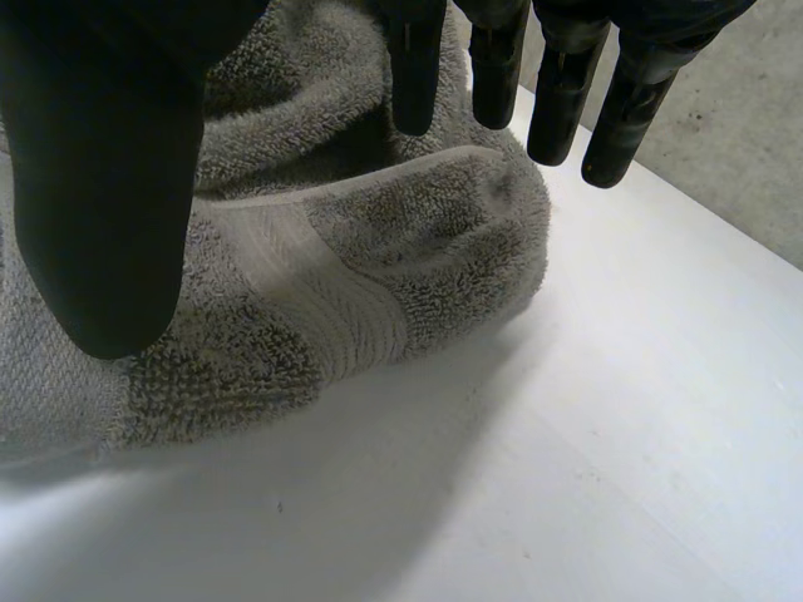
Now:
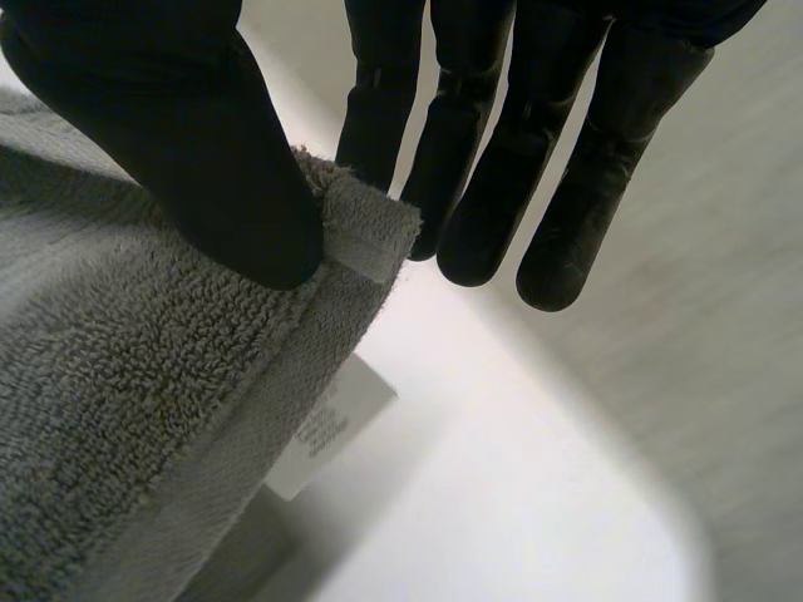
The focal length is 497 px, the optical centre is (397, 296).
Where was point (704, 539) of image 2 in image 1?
out of view
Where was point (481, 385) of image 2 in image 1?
[768, 278]
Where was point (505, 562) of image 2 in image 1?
out of view
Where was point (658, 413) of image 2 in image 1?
out of view
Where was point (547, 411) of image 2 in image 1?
out of view
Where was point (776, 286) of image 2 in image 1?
out of view
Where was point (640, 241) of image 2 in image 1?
out of view
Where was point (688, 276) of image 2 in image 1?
out of view
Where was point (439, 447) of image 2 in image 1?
[782, 326]
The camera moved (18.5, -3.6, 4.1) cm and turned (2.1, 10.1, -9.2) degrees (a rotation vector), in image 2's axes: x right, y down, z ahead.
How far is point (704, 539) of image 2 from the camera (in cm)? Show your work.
In image 1: out of view, so can't triangulate
Estimated depth ≈ 54.1 cm
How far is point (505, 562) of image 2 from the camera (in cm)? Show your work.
In image 1: out of view, so can't triangulate
Estimated depth ≈ 34.0 cm
